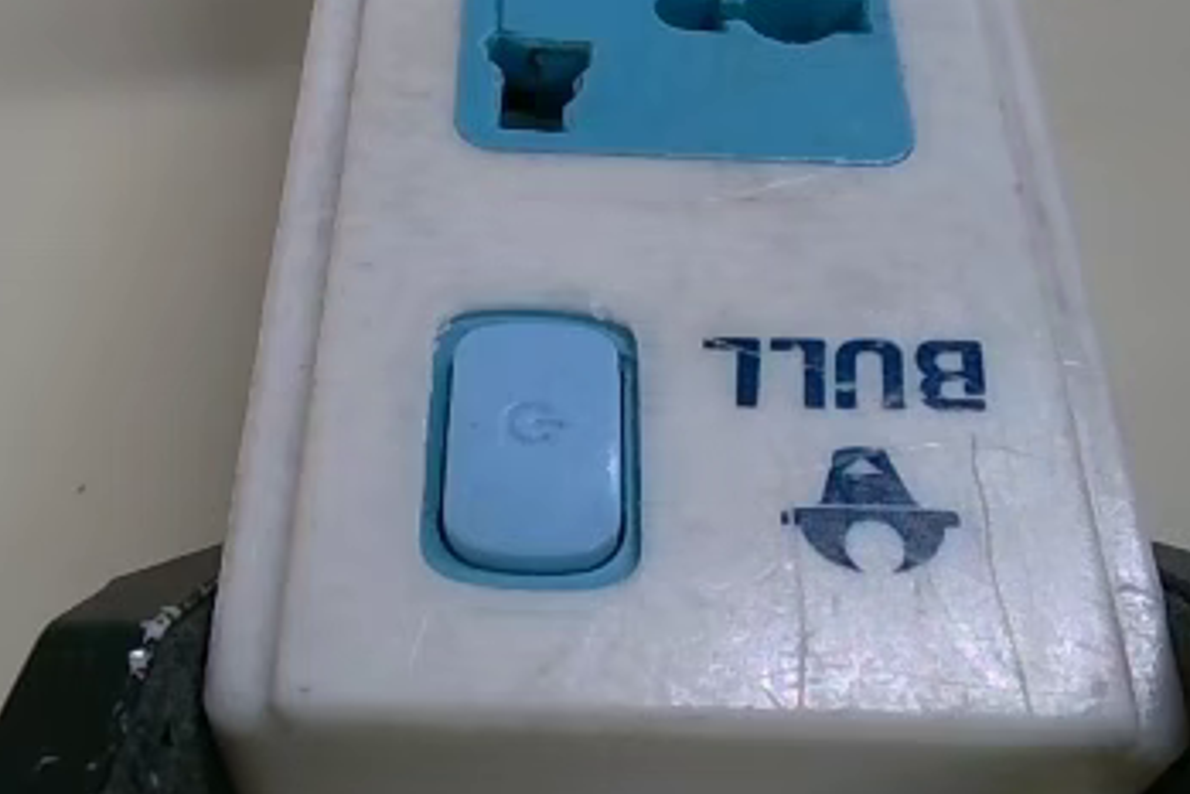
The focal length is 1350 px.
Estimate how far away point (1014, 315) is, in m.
0.088
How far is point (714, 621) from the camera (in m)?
0.077
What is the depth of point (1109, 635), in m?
0.077
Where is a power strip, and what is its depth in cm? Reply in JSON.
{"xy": [690, 550], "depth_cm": 7.9}
